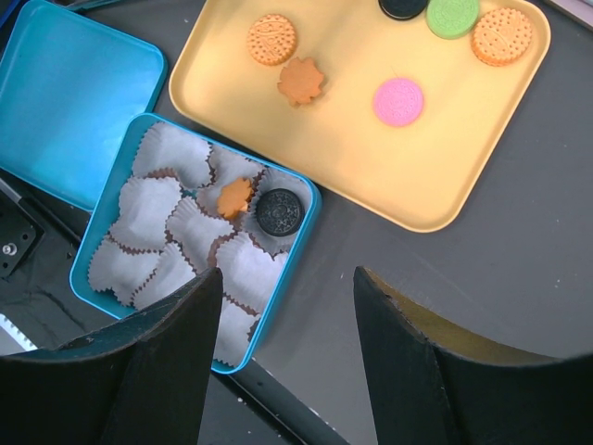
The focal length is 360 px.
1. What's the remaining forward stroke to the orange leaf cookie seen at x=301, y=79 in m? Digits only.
0.240
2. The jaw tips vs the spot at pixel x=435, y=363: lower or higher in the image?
higher
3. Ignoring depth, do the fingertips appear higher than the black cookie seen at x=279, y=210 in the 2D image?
no
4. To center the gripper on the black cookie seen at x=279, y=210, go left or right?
left
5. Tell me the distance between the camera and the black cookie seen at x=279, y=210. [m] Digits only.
0.340
